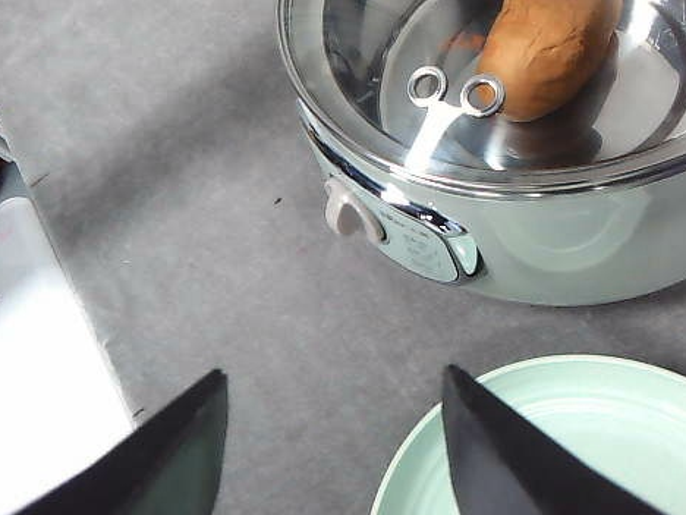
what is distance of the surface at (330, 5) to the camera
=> around 336 mm
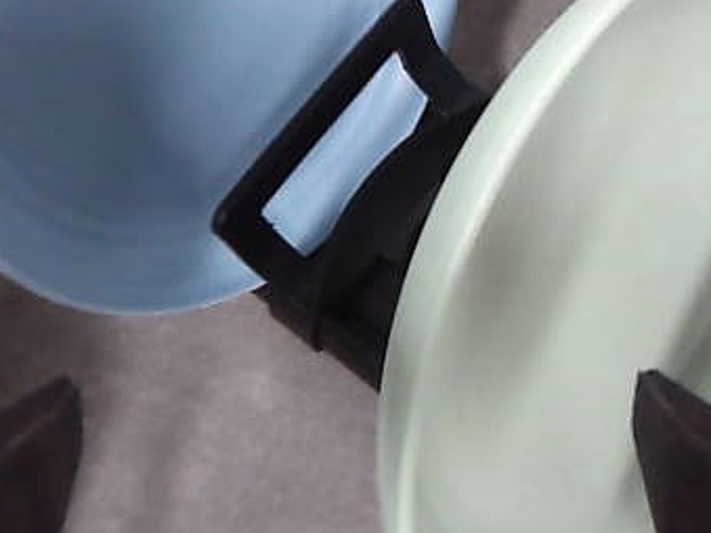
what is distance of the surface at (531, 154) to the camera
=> around 201 mm
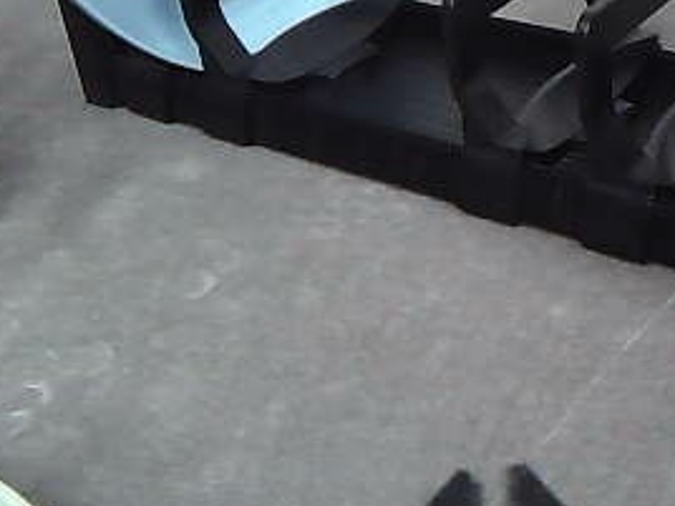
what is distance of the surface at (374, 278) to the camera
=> around 369 mm
